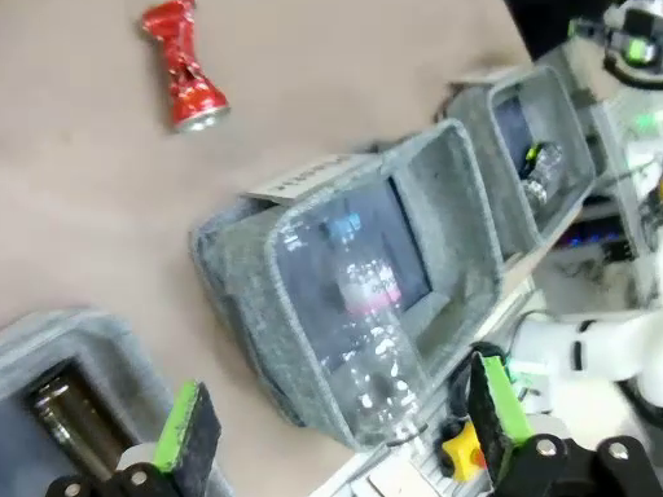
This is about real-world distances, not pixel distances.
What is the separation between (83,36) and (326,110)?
268 millimetres

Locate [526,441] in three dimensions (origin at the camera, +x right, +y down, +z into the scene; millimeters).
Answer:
(46, 45, 97)

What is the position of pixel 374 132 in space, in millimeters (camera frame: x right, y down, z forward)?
(51, -137, 541)

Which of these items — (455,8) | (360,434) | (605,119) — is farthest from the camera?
(605,119)

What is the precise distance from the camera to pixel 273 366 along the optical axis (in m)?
0.368

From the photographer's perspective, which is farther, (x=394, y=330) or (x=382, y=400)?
(x=394, y=330)

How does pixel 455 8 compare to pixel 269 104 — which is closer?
pixel 269 104

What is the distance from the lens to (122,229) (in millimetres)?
362

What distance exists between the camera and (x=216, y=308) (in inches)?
15.68

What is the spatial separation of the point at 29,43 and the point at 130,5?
105 millimetres

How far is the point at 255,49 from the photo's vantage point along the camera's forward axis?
0.457 metres

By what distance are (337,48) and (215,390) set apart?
401mm

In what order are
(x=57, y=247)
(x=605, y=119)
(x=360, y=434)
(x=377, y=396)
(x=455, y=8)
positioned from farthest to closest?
(x=605, y=119)
(x=455, y=8)
(x=377, y=396)
(x=360, y=434)
(x=57, y=247)

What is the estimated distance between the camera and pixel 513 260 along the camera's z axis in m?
0.615

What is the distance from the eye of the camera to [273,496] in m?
0.415

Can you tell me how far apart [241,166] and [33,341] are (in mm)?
252

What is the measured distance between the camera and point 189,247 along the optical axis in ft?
1.299

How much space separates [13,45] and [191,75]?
6.53 inches

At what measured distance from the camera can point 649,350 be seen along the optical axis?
64.7cm

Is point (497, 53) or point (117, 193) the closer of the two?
point (117, 193)

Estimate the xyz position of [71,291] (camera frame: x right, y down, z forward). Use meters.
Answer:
(-0.205, 0.034, 0.332)

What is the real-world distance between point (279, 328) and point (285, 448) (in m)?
0.168

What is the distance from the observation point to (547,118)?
75.0 centimetres
